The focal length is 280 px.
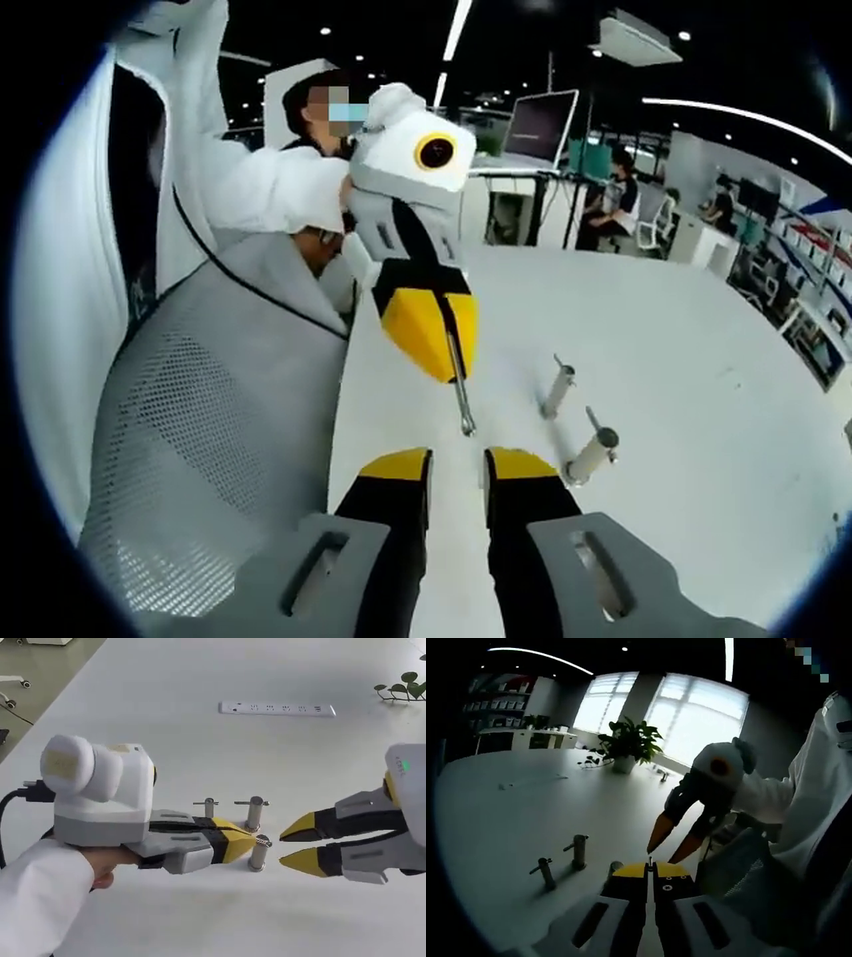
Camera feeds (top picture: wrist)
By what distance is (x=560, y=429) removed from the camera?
0.800 ft

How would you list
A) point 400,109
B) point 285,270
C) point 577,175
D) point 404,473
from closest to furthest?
point 404,473 → point 400,109 → point 285,270 → point 577,175

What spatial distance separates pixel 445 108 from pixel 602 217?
342.2cm

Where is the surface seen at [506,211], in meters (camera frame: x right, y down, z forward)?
(0.590, -1.065, 2.428)

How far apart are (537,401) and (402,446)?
0.14 meters

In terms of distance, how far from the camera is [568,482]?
197 mm

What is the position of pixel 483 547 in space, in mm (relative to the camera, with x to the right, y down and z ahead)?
(30, 162, 159)

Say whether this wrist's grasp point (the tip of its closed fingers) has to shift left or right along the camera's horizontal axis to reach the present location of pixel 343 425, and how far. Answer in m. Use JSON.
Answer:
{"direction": "left", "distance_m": 0.097}

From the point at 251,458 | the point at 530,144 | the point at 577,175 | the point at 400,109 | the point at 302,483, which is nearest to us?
the point at 400,109

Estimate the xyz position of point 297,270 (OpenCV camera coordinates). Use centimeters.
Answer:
(-17.0, -6.5, 29.7)

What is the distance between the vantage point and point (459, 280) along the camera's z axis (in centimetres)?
16.4

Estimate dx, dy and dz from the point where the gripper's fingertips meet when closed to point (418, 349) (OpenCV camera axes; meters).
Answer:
(-0.015, -0.050, 0.004)

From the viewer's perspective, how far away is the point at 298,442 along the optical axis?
22.9 centimetres

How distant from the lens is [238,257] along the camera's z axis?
22.1cm

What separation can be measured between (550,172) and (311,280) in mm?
592

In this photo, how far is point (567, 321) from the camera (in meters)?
0.39

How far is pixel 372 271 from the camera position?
0.460ft

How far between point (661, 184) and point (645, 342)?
4961mm

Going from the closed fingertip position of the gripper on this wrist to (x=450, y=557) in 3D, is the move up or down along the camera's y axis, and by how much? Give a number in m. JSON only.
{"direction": "down", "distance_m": 0.105}

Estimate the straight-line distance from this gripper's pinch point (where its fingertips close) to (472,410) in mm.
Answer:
143

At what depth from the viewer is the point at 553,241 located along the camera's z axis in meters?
2.01

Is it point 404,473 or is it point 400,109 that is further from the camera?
point 400,109

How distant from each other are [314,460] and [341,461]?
0.136 feet

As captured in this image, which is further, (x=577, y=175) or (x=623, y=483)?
(x=577, y=175)

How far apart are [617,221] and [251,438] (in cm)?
251.2

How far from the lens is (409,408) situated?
265mm

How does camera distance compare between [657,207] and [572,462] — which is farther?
[657,207]
